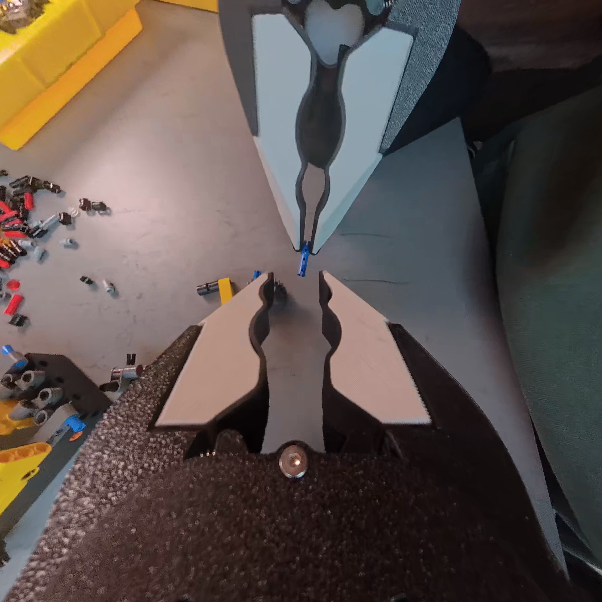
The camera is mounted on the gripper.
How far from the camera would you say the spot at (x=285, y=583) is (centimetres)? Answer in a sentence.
Relative to the camera, the spot at (x=285, y=583) sits at a depth of 3.8cm.
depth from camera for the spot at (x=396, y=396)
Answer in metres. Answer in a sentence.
The distance between the lens and the spot at (x=396, y=396) is 0.070m.
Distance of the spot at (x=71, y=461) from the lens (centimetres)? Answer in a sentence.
Relative to the camera, the spot at (x=71, y=461) sits at a depth of 16.0cm.
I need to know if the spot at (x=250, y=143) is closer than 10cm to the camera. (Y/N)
N
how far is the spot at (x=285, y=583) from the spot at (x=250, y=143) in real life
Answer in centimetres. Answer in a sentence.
The straight-line distance between the spot at (x=250, y=143) and the spot at (x=285, y=583) is 26.3cm.
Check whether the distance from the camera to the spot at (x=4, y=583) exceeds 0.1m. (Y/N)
Y
